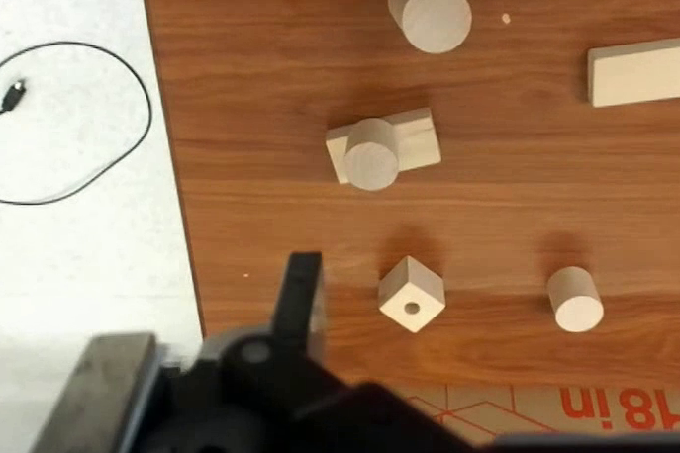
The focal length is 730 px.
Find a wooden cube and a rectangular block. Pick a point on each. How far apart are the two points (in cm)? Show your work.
Wooden cube: at (412, 296), depth ≈ 44.6 cm
Rectangular block: at (649, 72), depth ≈ 38.4 cm
Offset across the image ≈ 17.8 cm
Depth offset = 44.6 - 38.4 = 6.2 cm
Straight-line distance = √(offset across the image² + depth offset²) = √(17.8² + 6.2²) = 18.8 cm
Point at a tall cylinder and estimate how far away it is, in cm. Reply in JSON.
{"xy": [436, 16], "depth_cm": 32.6}
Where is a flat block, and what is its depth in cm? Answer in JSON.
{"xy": [417, 137], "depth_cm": 40.3}
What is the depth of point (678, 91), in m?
0.389
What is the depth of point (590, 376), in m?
0.510
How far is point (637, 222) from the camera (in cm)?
44.9
